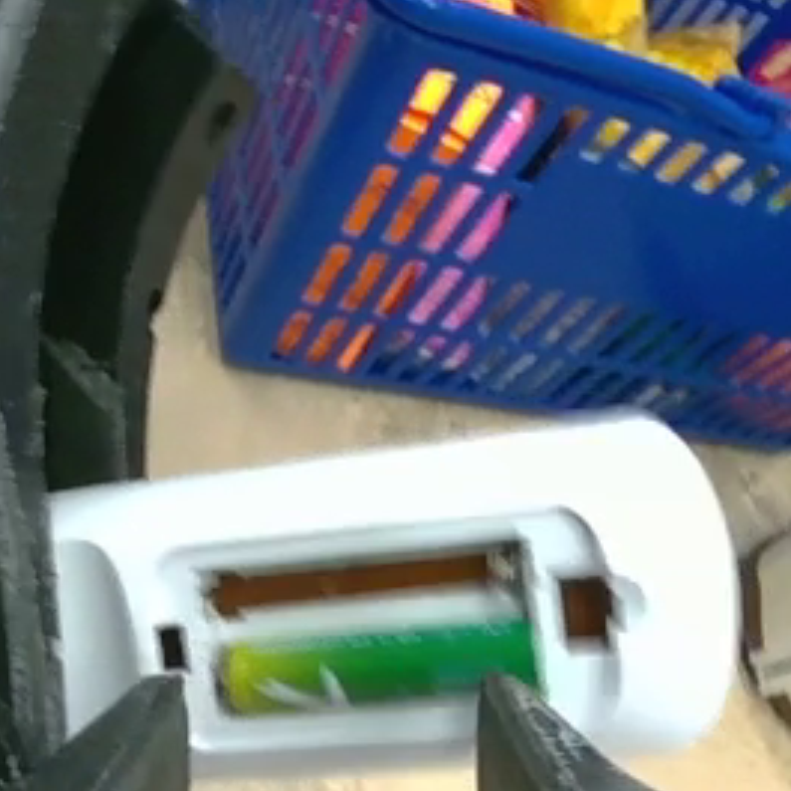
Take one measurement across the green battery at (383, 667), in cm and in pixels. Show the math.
True size: about 4.3 cm
Edge pixels: (219, 681), (534, 656)
Size in pixels = sqrt((534 - 219)^2 + (681 - 656)^2) = 316 px
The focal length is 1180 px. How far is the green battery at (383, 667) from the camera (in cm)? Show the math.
Distance from the camera = focal length * true size / size in pixels = 1180 * 4.3 / 316 = 16.1 cm
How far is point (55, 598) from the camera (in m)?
0.161
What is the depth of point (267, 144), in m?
0.435
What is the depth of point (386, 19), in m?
0.316
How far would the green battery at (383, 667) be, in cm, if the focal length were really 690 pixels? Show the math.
Distance from the camera = focal length * true size / size in pixels = 690 * 4.3 / 316 = 9.4 cm
